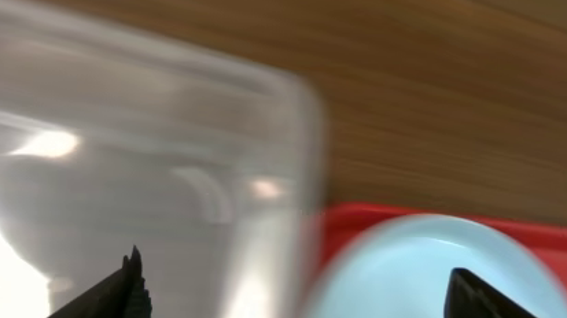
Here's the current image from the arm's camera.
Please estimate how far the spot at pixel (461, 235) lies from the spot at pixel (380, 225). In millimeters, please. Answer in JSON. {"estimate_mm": 53}
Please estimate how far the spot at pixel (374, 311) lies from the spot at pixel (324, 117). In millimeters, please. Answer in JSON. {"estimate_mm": 125}
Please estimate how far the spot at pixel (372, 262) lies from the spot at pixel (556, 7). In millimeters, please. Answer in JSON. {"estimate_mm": 279}
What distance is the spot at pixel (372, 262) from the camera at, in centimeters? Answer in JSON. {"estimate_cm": 26.5}
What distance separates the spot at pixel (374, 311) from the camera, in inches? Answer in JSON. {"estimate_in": 10.3}
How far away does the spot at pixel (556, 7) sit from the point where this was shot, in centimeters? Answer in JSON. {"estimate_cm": 36.2}
